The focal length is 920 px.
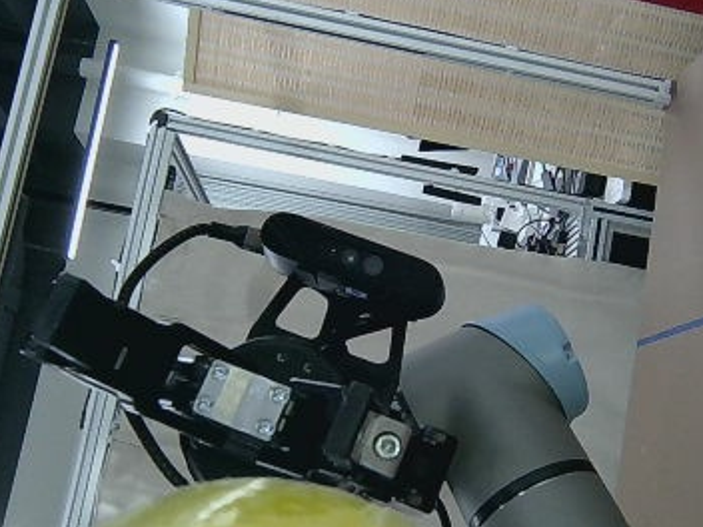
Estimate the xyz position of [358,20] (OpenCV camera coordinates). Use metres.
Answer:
(0.011, -0.329, 1.287)

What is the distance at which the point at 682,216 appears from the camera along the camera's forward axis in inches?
47.70

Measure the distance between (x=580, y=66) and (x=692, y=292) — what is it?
14.49 inches

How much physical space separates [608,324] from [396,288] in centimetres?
141.7

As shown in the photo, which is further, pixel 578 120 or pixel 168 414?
pixel 578 120

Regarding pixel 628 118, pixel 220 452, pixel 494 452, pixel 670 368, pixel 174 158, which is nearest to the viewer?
pixel 220 452

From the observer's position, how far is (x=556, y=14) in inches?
67.03

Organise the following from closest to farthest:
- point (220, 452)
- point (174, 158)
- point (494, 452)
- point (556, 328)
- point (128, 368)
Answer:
1. point (128, 368)
2. point (220, 452)
3. point (494, 452)
4. point (556, 328)
5. point (174, 158)

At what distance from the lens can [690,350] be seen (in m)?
1.096

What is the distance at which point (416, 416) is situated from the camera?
44.9 cm

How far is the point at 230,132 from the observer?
1.878m

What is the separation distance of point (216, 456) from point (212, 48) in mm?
1497

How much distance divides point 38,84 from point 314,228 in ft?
3.173

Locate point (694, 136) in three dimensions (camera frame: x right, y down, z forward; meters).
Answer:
(0.461, -0.172, 1.222)

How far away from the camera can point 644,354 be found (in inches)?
50.08

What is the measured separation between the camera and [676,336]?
1155 millimetres

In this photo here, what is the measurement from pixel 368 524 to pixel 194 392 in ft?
0.707

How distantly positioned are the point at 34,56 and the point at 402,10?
69.8 cm

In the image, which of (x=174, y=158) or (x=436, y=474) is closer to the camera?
(x=436, y=474)

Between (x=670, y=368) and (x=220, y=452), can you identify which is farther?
(x=670, y=368)

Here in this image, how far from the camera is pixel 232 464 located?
34.9 centimetres

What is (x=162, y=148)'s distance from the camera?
187.9cm

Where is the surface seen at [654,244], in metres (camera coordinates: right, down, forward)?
(0.437, -0.028, 1.307)
